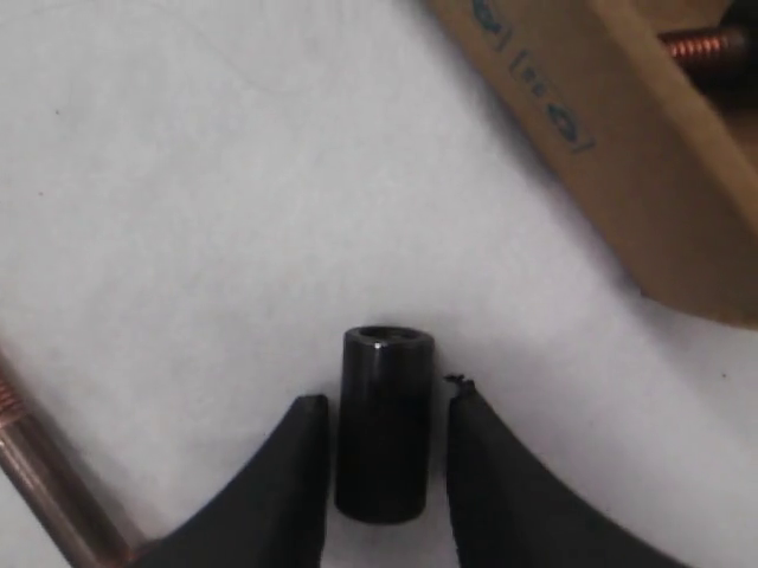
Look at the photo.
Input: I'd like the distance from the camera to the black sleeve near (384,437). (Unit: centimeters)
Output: Somewhere near 11.0 cm.
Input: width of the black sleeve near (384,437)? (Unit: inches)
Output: Around 0.7 in across.
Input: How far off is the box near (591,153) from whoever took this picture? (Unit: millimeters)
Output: It's roughly 101 mm from the lens.
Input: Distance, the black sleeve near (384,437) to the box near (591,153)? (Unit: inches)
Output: Close to 2.5 in.
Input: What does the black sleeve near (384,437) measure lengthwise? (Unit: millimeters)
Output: That's around 37 mm.
